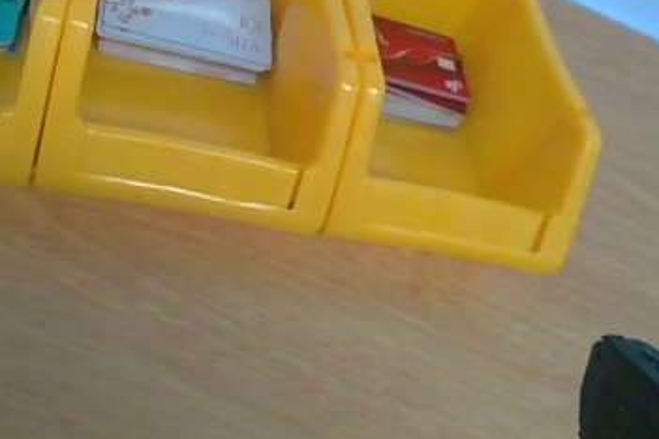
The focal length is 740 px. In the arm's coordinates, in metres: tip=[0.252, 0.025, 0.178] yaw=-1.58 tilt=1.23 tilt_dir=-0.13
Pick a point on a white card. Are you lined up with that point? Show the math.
White card: pixel (162, 2)
Going straight down, the gripper lands: below the image
Error right in the image ≈ 0.004 m
Error up in the image ≈ 0.253 m
Image right, in the arm's axes = (cos(yaw), sin(yaw)) = (cos(-1.58), sin(-1.58)) = (-0.009, -1.000)
Image up, in the arm's axes = (-sin(yaw), cos(yaw)) = (1.000, -0.009)
Move = error right × image right + error up × image up = 0.004 × (-0.009, -1.000) + 0.253 × (1.000, -0.009) = (0.253, -0.006) m
Target = tip + move = (0.252, 0.025) + (0.253, -0.006) = (0.505, 0.019) m
Distance to move = √(0.253² + (-0.006)²) = 0.253 m
Lined up (within 0.02 m)? 0.253 ≥ 0.02, so no
